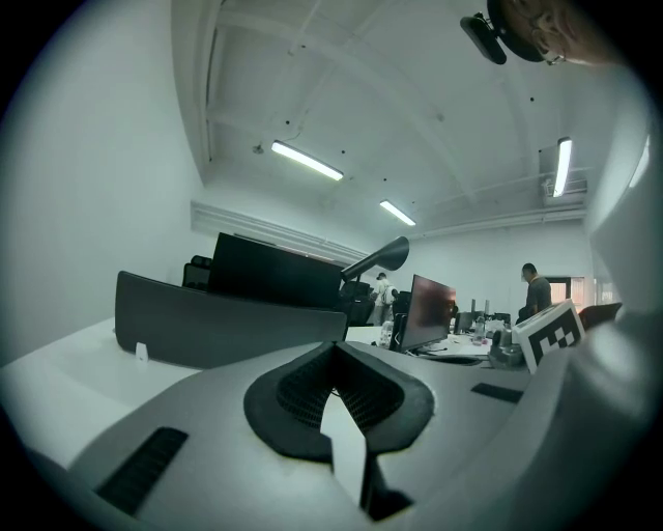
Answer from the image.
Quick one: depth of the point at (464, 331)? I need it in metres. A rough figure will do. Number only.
1.46
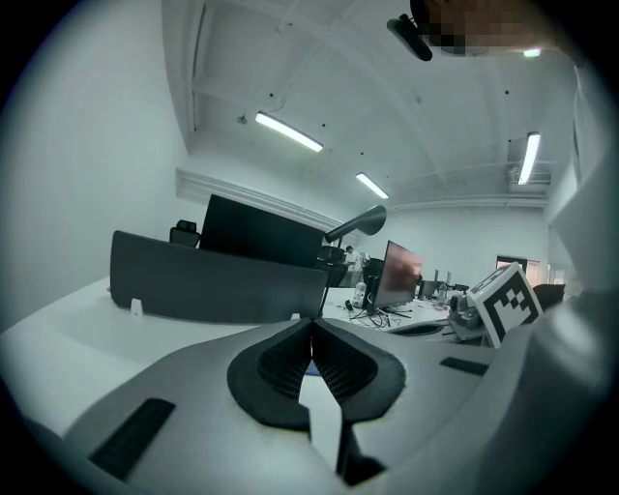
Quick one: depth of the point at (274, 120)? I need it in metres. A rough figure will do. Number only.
1.74
